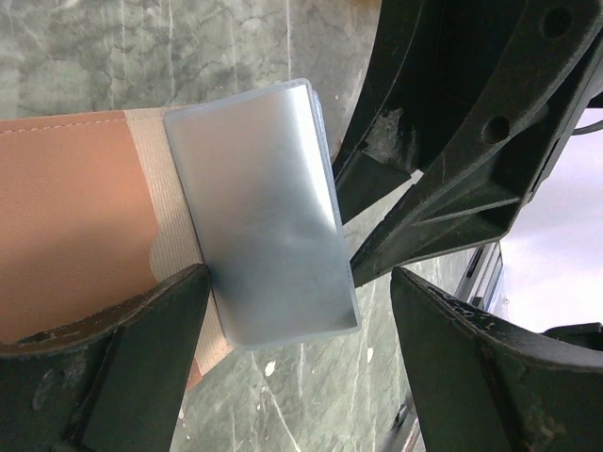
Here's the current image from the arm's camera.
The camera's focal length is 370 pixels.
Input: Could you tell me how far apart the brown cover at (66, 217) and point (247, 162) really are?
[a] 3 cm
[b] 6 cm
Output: b
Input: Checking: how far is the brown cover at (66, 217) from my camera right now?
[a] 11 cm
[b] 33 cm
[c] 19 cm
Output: a
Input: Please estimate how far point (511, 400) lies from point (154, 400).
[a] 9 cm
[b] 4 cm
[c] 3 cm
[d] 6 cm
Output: a
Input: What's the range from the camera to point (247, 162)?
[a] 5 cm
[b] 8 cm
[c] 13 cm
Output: c
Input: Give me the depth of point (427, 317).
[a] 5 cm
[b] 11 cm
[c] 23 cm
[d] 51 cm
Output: b
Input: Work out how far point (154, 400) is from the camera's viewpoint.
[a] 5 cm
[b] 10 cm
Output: b
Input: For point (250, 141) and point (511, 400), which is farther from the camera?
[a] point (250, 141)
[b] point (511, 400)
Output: a
